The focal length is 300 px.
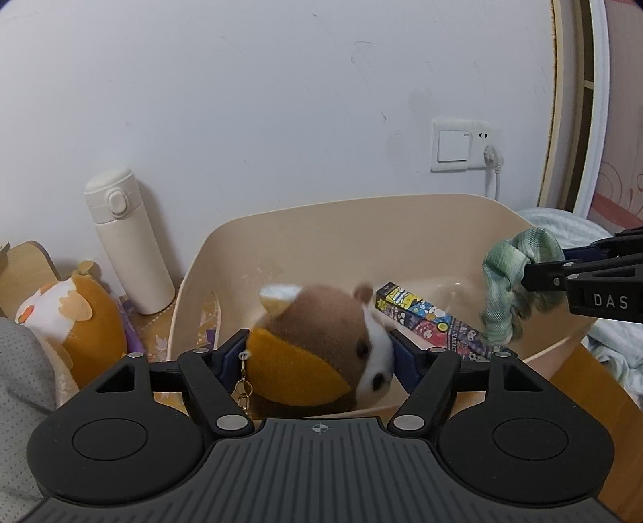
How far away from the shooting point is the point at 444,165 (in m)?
0.453

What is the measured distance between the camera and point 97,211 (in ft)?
0.824

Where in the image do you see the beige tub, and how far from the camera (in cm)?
(402,241), 31.3 cm

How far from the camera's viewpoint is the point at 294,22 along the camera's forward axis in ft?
0.894

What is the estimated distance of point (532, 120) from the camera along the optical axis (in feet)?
1.548

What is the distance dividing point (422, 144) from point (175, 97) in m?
0.357

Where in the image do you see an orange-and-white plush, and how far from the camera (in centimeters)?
(72, 318), 20.0 centimeters

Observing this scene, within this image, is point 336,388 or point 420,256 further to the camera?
point 420,256

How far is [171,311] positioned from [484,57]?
2.049 feet

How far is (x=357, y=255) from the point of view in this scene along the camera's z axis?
31.4 centimetres

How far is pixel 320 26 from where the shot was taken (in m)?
0.284

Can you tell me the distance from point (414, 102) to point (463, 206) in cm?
19.5

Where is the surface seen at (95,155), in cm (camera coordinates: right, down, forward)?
(-27.5, -13.2, 26.9)

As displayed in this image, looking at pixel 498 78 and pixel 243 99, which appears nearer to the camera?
pixel 243 99

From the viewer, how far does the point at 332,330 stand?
0.107 metres

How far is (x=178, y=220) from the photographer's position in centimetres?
35.8

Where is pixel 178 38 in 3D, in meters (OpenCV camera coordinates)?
(-0.162, -0.255, 0.238)

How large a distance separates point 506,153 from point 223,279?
0.571 meters

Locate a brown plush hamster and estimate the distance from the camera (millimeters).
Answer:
[322,342], 106 millimeters

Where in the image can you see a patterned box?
[434, 322]

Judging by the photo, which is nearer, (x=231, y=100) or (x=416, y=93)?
(x=231, y=100)

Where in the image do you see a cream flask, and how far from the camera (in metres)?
(129, 241), 0.283 metres
